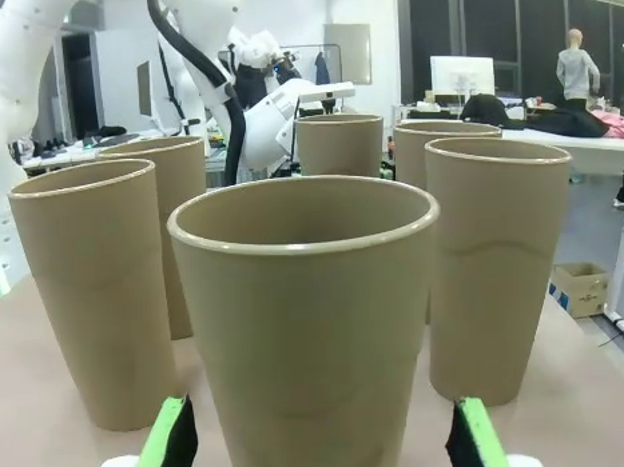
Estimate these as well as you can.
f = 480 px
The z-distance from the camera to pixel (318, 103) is 65 cm.
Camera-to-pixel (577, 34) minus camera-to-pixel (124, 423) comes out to 447 cm.
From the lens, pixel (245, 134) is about 72 cm away.
